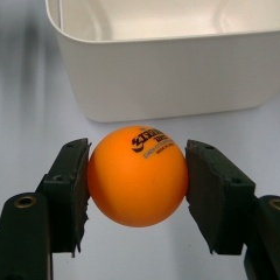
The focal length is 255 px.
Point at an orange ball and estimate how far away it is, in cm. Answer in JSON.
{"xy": [135, 175], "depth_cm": 7.4}
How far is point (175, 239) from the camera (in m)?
0.27
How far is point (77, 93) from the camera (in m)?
0.26
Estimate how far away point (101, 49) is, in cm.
18.2
